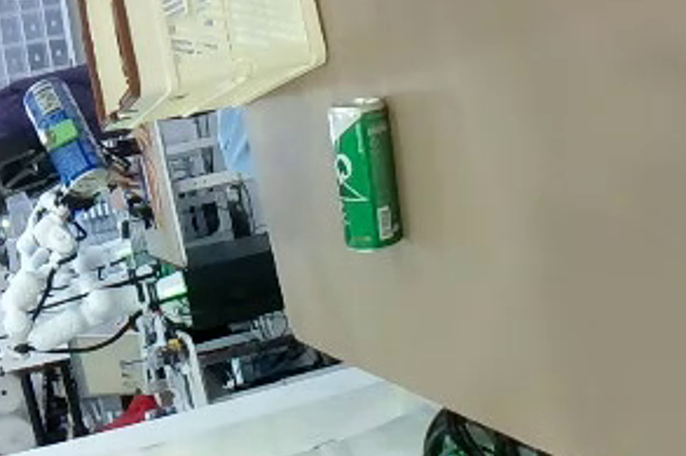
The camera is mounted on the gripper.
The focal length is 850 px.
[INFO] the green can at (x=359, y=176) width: 51 mm
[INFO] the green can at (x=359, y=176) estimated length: 131 mm
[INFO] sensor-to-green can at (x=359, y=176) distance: 727 mm
